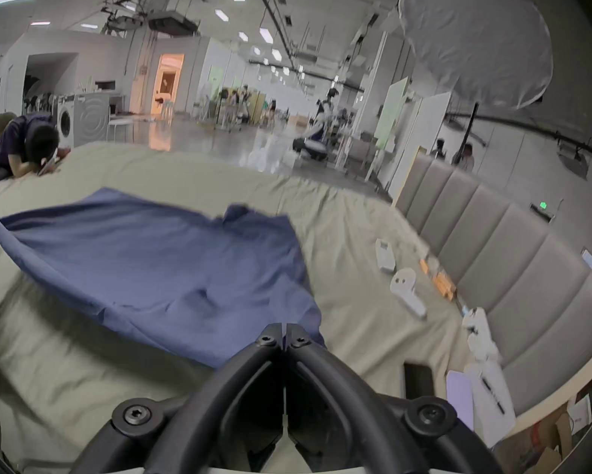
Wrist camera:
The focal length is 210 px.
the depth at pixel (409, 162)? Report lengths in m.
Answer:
2.733 m from the camera.
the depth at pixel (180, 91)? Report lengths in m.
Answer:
5.220 m from the camera.
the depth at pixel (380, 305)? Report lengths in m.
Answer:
0.434 m from the camera.
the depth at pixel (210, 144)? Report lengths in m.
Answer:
3.407 m from the camera.
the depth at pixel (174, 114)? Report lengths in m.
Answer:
5.575 m from the camera.
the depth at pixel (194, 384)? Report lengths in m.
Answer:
0.210 m from the camera.
